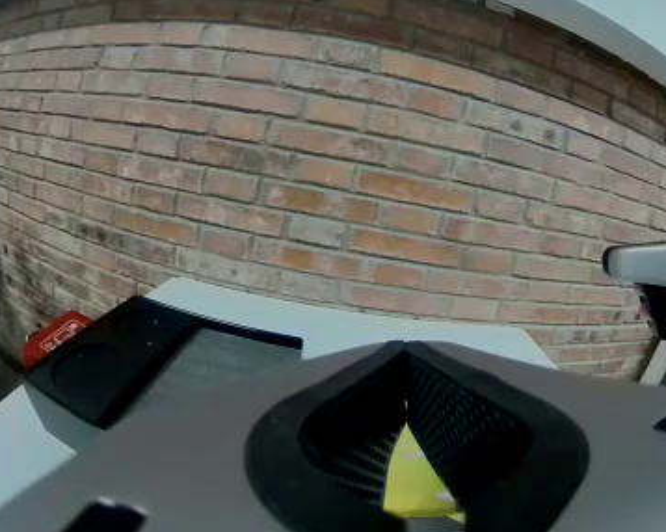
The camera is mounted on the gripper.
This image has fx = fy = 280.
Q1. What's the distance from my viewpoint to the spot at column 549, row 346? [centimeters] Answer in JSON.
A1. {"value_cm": 59.8}

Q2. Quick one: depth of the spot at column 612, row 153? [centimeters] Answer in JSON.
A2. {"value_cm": 40.9}

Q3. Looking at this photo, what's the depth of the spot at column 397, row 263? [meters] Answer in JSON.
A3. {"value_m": 0.560}

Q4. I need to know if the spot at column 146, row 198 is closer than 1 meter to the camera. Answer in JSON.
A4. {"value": true}

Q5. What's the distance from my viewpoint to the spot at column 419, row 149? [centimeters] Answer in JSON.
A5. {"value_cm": 47.6}

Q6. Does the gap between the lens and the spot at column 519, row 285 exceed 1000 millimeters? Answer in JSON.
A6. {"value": false}

